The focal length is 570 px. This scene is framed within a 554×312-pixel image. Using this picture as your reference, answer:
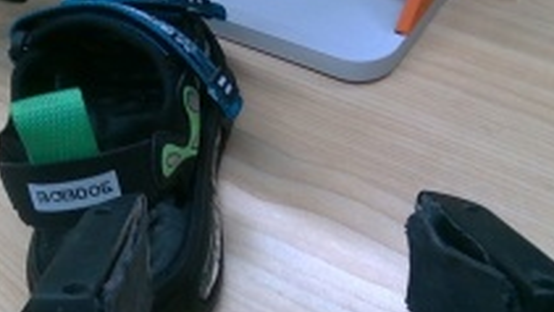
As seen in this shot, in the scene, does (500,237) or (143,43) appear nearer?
(500,237)

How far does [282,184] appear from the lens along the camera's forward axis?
0.25m

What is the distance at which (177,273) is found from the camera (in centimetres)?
18.6

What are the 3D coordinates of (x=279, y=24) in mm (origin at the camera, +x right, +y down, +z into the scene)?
(1, -69, 309)

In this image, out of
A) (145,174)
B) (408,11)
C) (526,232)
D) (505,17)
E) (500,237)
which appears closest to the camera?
(500,237)

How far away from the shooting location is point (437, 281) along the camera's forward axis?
0.09 metres

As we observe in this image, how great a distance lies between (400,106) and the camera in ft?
0.93

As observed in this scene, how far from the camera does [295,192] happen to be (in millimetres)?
250

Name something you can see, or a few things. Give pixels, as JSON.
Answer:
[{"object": "sandal", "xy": [127, 179]}]

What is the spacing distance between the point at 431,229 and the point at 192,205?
119 mm

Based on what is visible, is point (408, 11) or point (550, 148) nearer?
point (550, 148)

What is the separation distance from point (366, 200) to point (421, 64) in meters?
0.09

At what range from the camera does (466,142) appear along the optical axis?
10.52 inches

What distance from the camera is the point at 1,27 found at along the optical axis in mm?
335

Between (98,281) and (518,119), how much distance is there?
0.813ft

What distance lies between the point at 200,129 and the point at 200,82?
0.060ft

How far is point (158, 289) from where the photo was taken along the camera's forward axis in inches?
7.21

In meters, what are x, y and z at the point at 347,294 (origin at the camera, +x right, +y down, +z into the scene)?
(0.027, 0.053, 0.218)
